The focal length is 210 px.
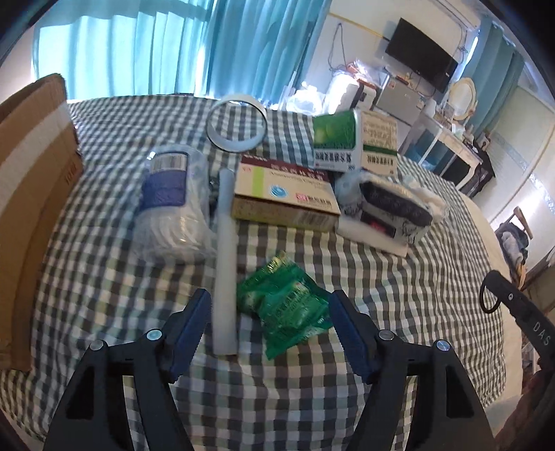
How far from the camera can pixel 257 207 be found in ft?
0.705

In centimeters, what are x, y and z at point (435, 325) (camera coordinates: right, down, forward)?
(24.9, 13.2, 22.5)

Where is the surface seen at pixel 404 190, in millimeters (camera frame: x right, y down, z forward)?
(158, -55, 209)

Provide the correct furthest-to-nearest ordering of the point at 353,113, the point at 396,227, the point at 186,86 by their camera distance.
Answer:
the point at 186,86 → the point at 396,227 → the point at 353,113

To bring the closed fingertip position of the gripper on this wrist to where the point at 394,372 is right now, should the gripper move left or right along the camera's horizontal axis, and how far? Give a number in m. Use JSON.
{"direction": "right", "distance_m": 0.042}

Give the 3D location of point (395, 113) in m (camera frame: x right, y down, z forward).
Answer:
(0.979, -0.958, 1.224)

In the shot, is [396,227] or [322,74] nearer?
[396,227]

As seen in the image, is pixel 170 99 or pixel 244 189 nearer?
pixel 244 189

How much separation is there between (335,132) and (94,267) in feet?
1.078

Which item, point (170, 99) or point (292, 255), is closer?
point (292, 255)

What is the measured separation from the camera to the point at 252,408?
0.141 metres

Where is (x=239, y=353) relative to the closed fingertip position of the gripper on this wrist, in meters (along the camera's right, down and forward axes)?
(-0.026, 0.069, 0.038)

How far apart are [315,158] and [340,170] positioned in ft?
0.169

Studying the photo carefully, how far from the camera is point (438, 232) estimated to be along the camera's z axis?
328 millimetres

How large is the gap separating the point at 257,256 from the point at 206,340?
0.097 meters

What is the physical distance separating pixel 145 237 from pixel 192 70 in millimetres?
1862

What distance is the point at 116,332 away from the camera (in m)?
0.149

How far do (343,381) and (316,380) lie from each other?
30mm

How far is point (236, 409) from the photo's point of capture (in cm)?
13.9

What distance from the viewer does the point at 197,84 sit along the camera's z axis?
4.803 feet

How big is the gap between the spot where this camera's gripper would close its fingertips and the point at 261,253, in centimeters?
9.3

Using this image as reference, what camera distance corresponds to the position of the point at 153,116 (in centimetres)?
31.5

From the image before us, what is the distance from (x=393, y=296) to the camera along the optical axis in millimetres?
233

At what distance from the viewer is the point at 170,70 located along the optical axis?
105.4 centimetres

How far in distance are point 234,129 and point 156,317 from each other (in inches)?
12.84

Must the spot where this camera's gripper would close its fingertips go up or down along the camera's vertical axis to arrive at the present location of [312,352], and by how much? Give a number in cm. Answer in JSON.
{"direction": "down", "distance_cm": 7.6}

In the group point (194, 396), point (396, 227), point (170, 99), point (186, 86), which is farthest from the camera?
point (186, 86)
